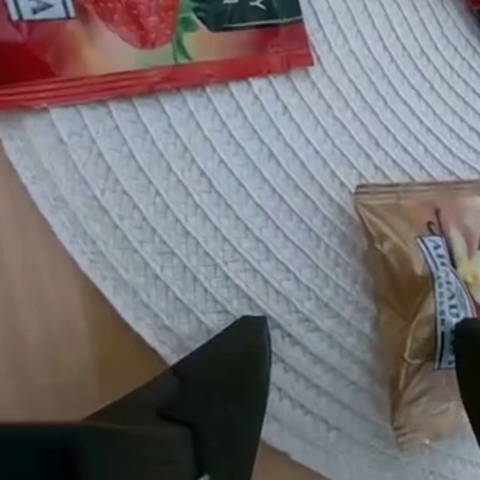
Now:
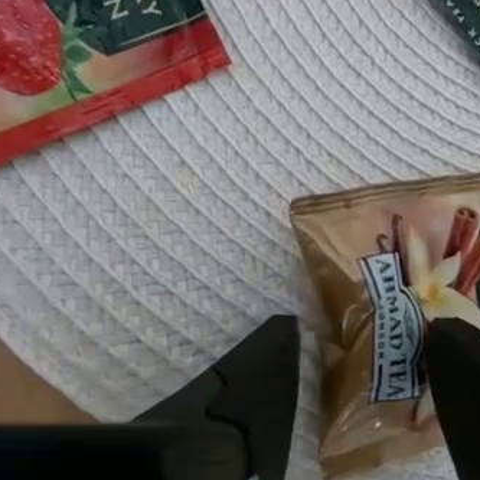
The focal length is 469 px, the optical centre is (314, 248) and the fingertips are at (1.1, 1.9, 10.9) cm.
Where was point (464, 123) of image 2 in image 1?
out of view
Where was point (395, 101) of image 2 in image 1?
[449, 122]
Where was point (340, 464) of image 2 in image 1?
[410, 427]
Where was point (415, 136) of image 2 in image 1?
[463, 153]
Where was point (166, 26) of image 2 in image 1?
[266, 20]
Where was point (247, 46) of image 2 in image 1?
[328, 59]
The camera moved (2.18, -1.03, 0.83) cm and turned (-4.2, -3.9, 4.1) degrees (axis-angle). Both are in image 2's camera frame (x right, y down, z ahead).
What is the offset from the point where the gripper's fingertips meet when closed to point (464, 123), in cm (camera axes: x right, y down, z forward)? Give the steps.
In image 1: out of view, so can't triangulate
Estimated depth ≈ 11.4 cm
Right of the camera = (x - centre x) · depth / focal length = (464 - 314) · 11.4 / 469 = 3.6 cm
Down from the camera = (y - centre y) · depth / focal length = (123 - 248) · 11.4 / 469 = -3.0 cm
From the fingertips = (right, down, depth) - fingertips = (3.6, -3.0, 11.4) - (1.1, 1.9, 10.9) = (2.5, -4.9, 0.5) cm
Between the fingers? no
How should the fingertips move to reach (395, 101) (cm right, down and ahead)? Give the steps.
In image 1: (449, 122)
Lens distortion: small
Without the rotation = (449, 122) rotated by (4.2, 3.9, -4.1) degrees = (477, 70)
Shift in x = 477 - 395 = 82 px
Pixels from centre = 477 - 314 = 163 px
Depth = (focal length · move right - pixels from centre · move ahead) / shift = (469 · 2.18 - 163 · 0.83) / 82 = (1022.42 - 135.29) / 82 = 887.13 / 82 = 10.8 cm
Right of the camera = (x - centre x) · depth / focal length = (395 - 314) · 10.8 / 469 = 1.9 cm
Down from the camera = (y - centre y) · depth / focal length = (101 - 248) · 10.8 / 469 = -3.4 cm
From the fingertips = (right, down, depth) - fingertips = (1.9, -3.4, 10.8) - (1.1, 1.9, 10.9) = (0.8, -5.3, -0.1) cm
Between the fingers? no
